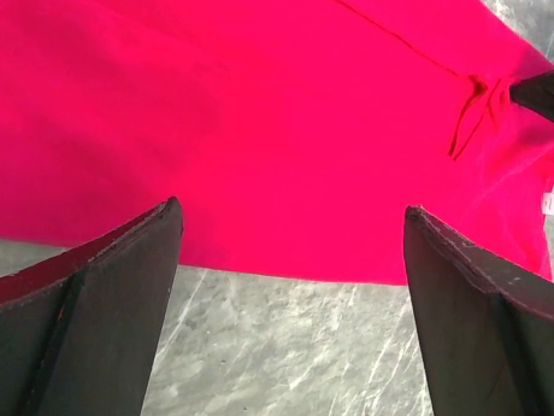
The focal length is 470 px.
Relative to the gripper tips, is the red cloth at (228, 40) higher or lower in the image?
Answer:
higher
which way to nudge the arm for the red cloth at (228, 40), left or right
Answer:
left
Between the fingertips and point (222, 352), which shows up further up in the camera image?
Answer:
the fingertips
